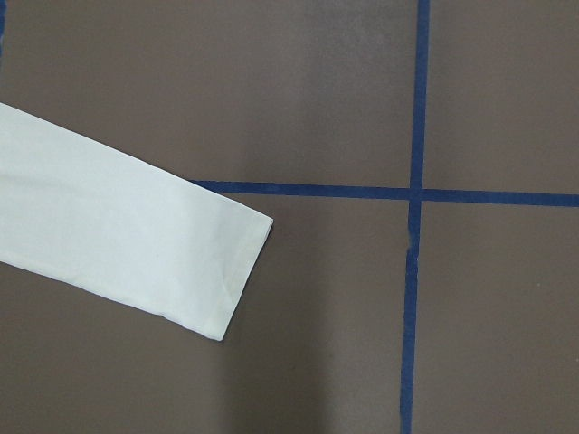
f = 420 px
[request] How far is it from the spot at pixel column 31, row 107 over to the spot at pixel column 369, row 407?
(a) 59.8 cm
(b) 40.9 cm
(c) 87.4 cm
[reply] (b)
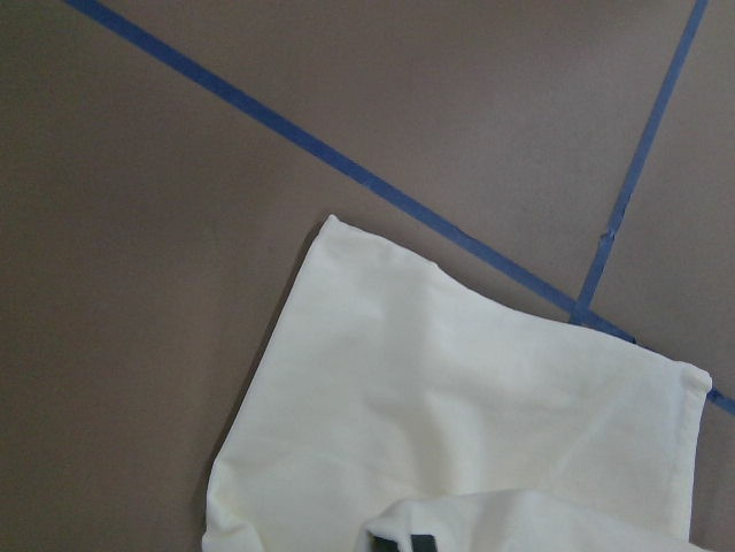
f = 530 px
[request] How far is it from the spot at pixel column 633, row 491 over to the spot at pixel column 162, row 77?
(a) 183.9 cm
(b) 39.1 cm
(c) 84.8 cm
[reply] (b)
